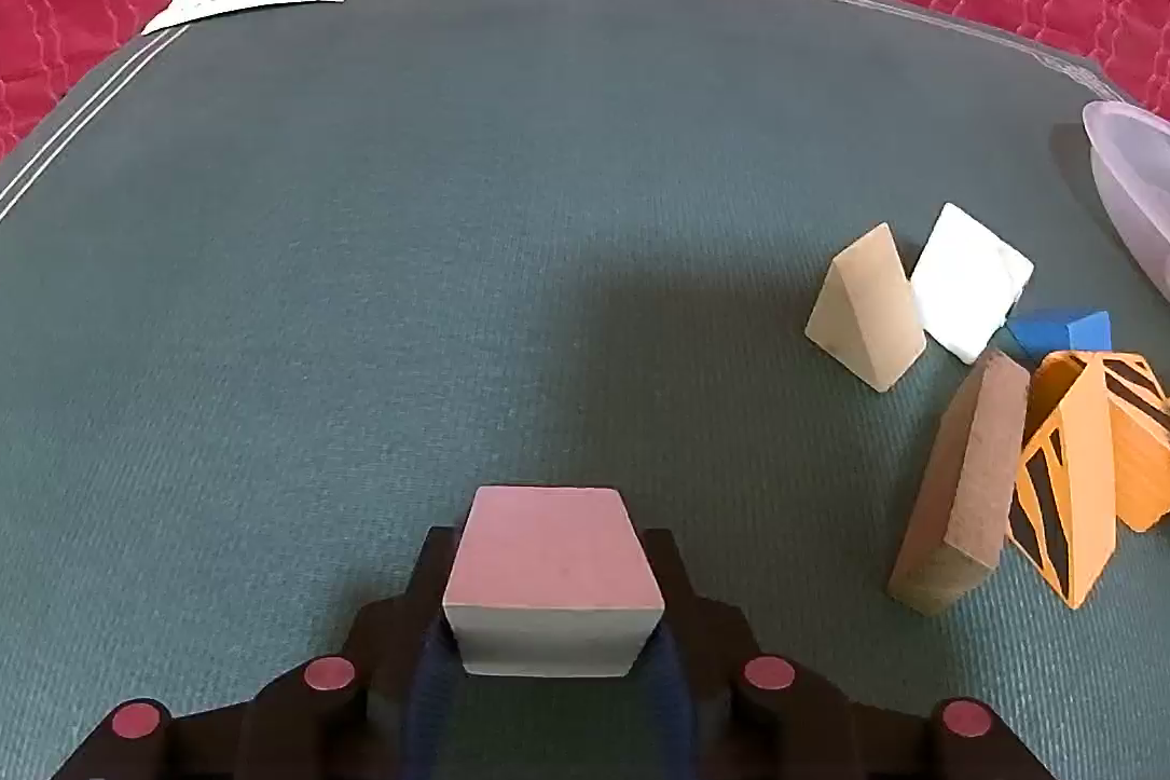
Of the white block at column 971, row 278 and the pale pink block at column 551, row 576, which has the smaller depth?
pale pink block
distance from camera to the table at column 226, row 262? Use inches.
7.5
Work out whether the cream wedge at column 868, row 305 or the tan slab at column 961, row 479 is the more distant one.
cream wedge
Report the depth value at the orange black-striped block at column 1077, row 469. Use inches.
4.4
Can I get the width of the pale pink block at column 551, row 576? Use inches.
1.2
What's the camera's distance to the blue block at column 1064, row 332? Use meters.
0.156
